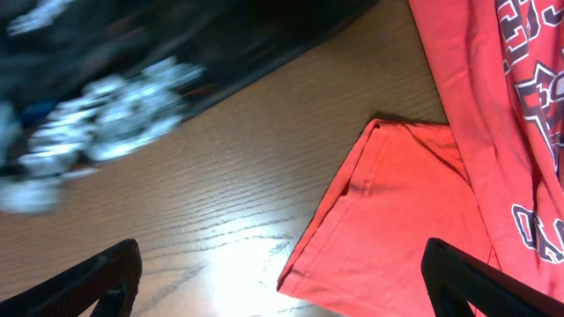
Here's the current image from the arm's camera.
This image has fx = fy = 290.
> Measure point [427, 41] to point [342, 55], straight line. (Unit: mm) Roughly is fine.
69 mm
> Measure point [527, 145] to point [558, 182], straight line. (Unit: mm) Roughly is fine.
34 mm
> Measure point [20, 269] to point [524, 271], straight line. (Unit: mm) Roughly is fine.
465 mm
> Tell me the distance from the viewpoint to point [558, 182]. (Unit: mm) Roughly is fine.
221 mm
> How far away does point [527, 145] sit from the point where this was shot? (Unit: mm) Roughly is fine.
232 mm
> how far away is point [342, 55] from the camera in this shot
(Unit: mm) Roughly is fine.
235 mm
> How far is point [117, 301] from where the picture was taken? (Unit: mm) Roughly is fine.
83 mm
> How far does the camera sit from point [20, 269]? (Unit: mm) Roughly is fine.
265 mm
